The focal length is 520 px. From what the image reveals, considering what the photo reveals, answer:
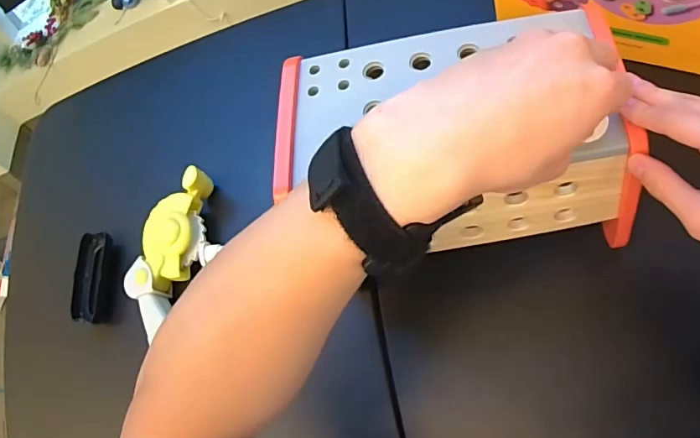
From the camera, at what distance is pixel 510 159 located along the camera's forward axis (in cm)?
21.6

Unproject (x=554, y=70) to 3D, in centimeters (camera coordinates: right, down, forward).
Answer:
(9.1, -6.7, 21.2)

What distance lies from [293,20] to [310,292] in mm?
513

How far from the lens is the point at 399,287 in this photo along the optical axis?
0.47 meters

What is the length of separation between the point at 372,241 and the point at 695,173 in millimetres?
192

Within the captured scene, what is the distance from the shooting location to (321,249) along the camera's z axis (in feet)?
0.75

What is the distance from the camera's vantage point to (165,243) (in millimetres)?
532

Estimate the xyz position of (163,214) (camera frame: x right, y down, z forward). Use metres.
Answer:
(-0.209, 0.001, 0.548)

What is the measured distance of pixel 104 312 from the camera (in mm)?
577

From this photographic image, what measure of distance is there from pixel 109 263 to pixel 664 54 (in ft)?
2.25

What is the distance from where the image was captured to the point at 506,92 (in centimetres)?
21.2

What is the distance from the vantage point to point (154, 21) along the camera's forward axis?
1.46 metres

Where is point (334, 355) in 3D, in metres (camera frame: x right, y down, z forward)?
(-0.019, 0.125, 0.466)

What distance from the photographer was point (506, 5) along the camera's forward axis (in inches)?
18.54

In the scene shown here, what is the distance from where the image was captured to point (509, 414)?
41.6 centimetres
